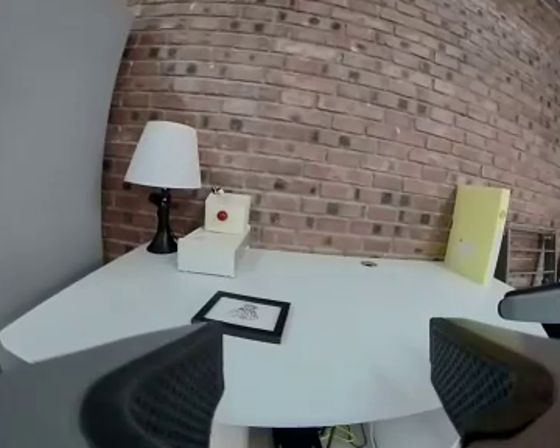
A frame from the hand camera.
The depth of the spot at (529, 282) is 32in.
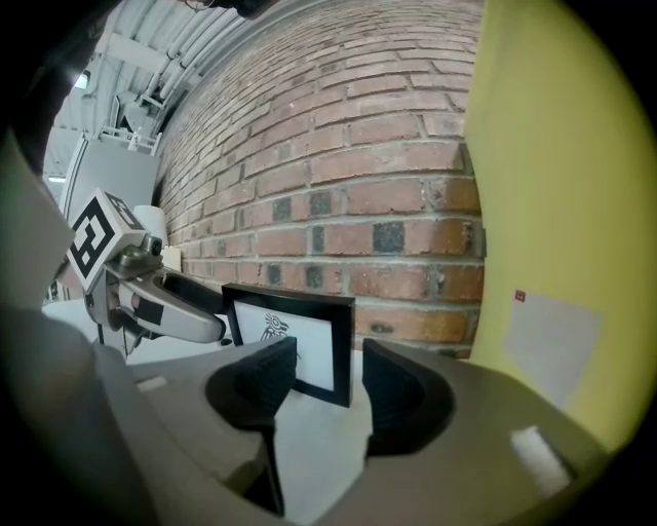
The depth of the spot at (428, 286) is 7in.
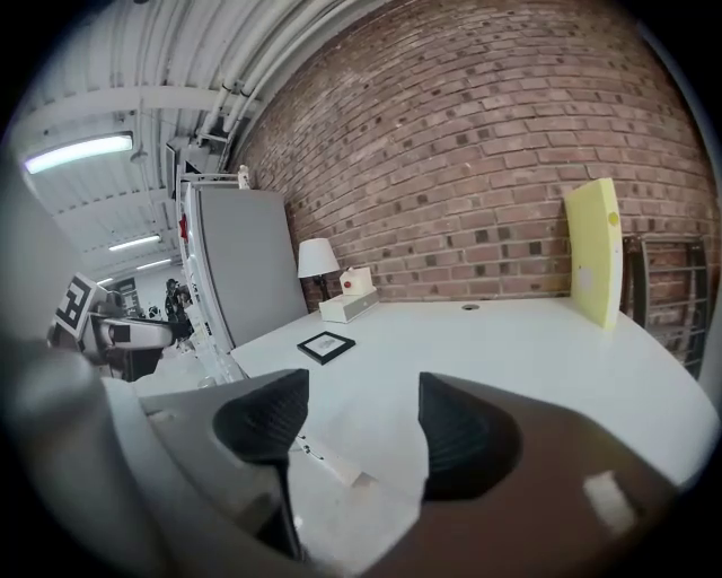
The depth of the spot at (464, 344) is 14in.
